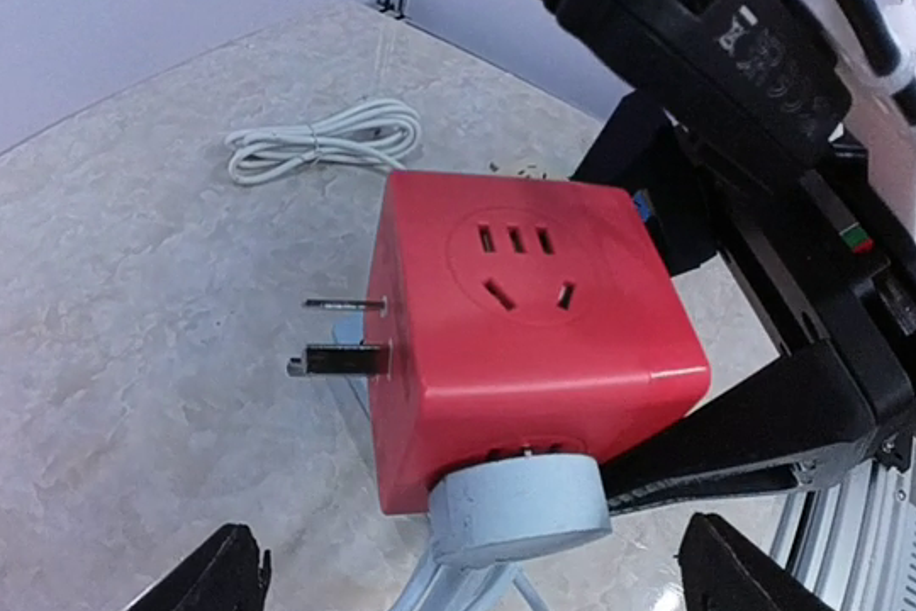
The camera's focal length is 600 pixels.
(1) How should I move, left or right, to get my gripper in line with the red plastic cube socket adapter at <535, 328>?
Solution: right
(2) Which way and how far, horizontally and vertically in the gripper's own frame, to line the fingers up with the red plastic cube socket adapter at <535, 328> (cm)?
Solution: right 1.2 centimetres, up 2.9 centimetres
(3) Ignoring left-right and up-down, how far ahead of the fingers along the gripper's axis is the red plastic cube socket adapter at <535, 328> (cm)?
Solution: around 2.7 centimetres
